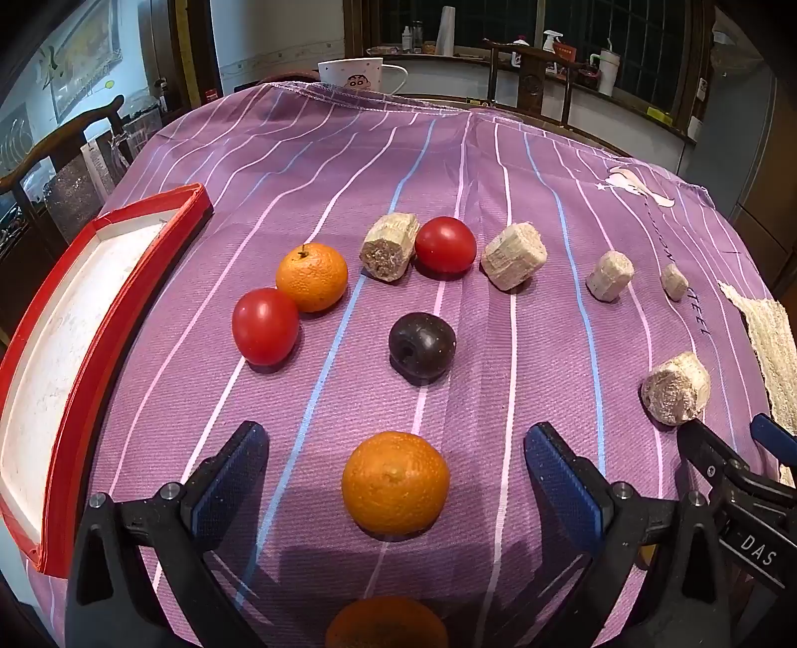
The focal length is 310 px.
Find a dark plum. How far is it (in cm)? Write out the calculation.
Location: (422, 348)
Endpoints: (394, 323), (448, 370)
Apparent span = sqrt((448 - 394)**2 + (370 - 323)**2) = 72 px
Actual span ~ 2.8 cm
Depth = focal length * actual span / apparent span = 310 * 2.8 / 72 = 12.1 cm
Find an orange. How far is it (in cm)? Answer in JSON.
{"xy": [395, 482], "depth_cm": 7.8}
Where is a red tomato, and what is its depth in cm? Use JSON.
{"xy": [264, 325], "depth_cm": 11.7}
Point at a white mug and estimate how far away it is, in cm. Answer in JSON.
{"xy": [351, 74], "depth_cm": 32.5}
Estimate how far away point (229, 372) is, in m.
0.13
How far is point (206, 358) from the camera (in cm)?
13.2
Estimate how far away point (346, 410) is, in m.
0.12
